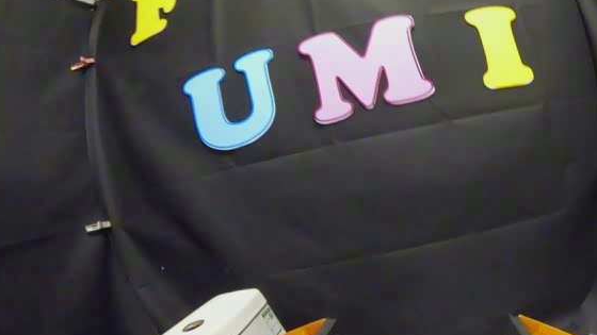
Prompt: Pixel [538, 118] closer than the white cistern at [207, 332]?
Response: no

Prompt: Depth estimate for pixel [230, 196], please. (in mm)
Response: Maybe 1014 mm.

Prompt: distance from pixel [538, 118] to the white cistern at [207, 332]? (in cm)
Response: My estimate is 94.3 cm.

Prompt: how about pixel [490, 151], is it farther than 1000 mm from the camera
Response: no

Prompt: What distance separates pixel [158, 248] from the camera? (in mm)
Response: Roughly 1103 mm from the viewpoint.

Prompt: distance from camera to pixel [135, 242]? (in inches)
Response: Somewhere near 44.5 in.

